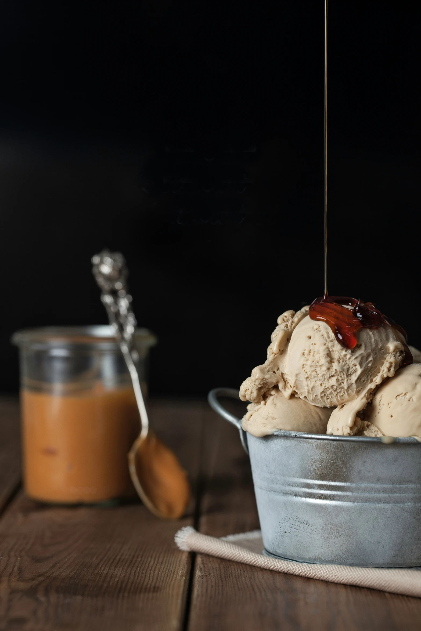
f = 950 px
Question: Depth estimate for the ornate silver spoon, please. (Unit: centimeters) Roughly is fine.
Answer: It's roughly 47 centimeters from the lens.

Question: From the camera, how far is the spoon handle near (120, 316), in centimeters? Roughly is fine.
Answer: Maybe 51 centimeters.

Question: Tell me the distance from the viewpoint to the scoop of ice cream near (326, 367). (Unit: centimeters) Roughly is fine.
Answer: Around 36 centimeters.

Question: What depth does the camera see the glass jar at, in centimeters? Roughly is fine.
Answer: The camera is 47 centimeters from the glass jar.

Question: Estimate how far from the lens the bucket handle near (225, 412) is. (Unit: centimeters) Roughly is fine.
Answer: It's 39 centimeters away.

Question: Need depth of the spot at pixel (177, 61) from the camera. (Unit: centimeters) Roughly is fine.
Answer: Roughly 65 centimeters.

